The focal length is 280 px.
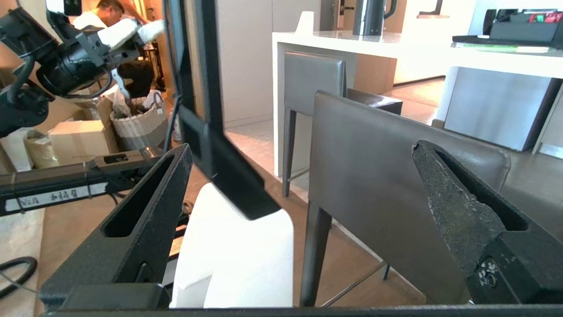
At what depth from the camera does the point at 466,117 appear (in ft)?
7.588

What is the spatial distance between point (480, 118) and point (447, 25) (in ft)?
8.987

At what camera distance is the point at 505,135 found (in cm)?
211.9

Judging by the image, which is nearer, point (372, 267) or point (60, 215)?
point (372, 267)

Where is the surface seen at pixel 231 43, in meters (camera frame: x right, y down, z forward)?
(-0.438, -0.976, 2.370)

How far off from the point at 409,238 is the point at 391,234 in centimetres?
3.4

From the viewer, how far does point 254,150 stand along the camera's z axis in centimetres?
215.9

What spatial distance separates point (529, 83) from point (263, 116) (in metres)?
2.084

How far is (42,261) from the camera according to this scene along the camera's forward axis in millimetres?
1216

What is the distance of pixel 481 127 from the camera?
2.236 metres

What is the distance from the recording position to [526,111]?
1.980 meters

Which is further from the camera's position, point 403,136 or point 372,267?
point 372,267

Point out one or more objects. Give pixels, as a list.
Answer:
- person (105, 13)

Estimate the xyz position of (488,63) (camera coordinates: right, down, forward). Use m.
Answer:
(0.489, -0.229, 0.665)

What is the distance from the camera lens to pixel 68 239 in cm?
132.9

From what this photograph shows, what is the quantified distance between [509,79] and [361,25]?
58.58 inches

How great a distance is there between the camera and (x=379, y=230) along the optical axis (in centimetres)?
47.3

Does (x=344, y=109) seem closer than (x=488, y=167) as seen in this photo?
No
